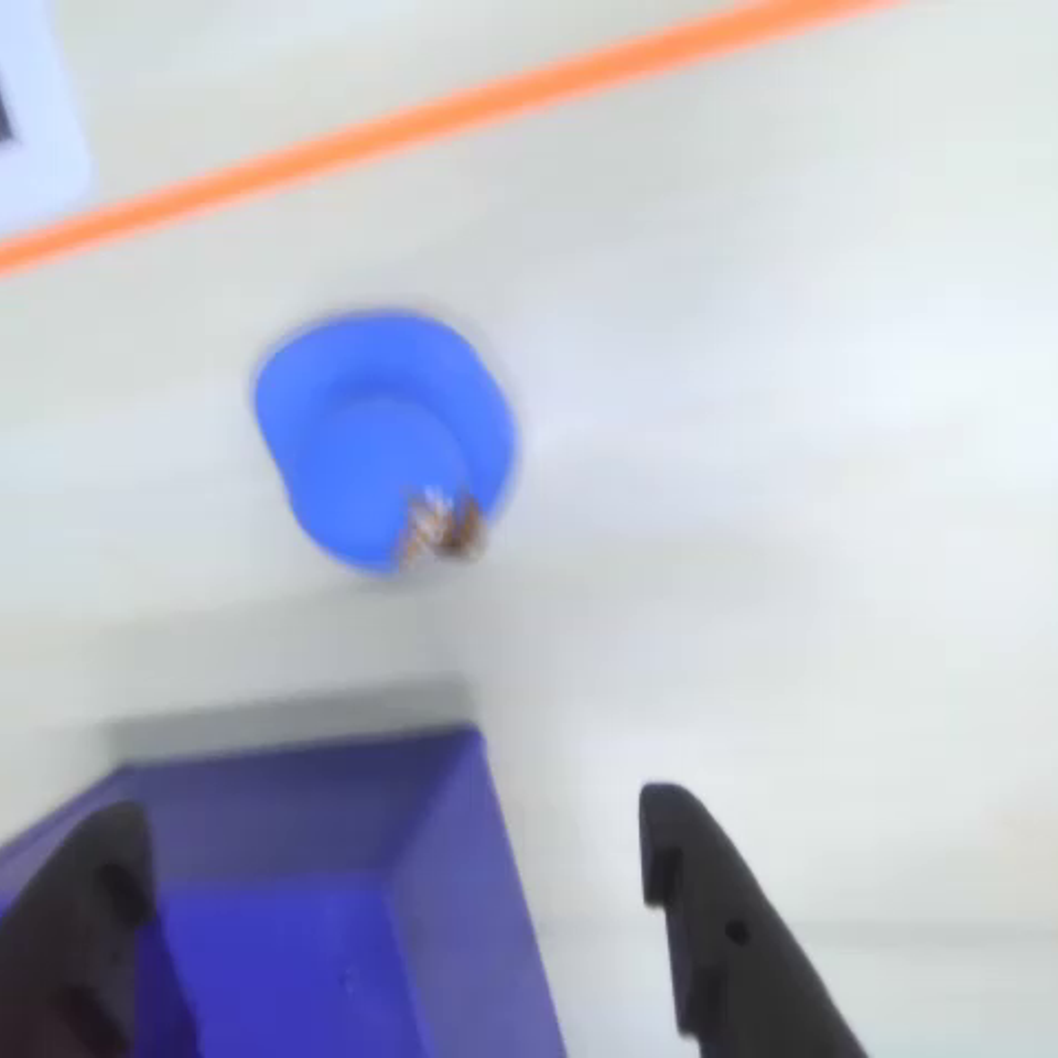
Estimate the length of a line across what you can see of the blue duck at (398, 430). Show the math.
True size ≈ 7.6 cm
Opposite edges: (281, 477), (502, 389)
Apparent size = √((502 − 281)² + (477 − 389)²) = 238 px
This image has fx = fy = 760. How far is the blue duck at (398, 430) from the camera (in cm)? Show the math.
Distance from the camera = focal length × true size ÷ apparent size = 760 × 7.6 ÷ 238 = 24.3 cm
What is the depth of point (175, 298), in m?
0.260
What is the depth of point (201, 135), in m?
0.248
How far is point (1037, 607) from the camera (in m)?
0.213
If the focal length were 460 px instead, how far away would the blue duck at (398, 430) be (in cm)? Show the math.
Distance from the camera = focal length × true size ÷ apparent size = 460 × 7.6 ÷ 238 = 14.7 cm
